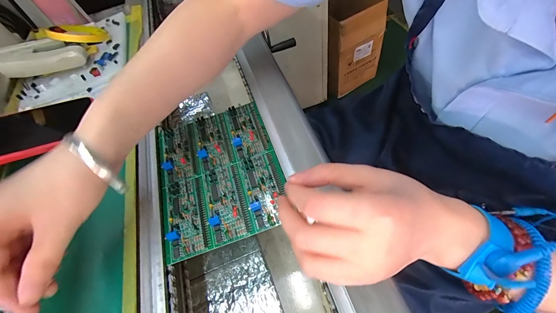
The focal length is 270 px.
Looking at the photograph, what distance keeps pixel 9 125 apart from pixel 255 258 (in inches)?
13.67

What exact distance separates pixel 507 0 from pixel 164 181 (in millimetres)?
310

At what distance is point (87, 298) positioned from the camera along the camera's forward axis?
0.754ft

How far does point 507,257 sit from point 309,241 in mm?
128

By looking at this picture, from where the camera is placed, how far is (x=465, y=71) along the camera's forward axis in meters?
0.206

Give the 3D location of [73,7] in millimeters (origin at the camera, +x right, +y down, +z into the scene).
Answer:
(-441, -321, 576)

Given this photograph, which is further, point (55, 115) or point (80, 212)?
point (55, 115)

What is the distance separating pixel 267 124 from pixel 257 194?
89 mm

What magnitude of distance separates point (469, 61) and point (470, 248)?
0.137m

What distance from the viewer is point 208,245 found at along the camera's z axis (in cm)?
24.6

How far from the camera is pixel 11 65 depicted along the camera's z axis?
372mm

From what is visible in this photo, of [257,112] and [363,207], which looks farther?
[257,112]

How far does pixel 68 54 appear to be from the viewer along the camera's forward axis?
39.0 centimetres

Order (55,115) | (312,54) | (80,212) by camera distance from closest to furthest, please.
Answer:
(80,212), (55,115), (312,54)

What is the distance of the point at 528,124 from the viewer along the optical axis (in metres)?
0.210

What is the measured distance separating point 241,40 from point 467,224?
0.887 feet

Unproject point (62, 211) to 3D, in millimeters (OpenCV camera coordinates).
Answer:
(-145, 37, 179)

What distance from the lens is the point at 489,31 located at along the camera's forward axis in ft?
0.602

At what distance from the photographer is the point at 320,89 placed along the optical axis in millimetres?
1190

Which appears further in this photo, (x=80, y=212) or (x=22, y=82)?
(x=22, y=82)

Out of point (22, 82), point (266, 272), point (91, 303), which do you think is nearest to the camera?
point (91, 303)

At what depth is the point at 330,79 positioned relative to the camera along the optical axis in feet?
3.923

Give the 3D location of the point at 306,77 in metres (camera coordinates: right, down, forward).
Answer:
(0.117, -0.324, 1.100)
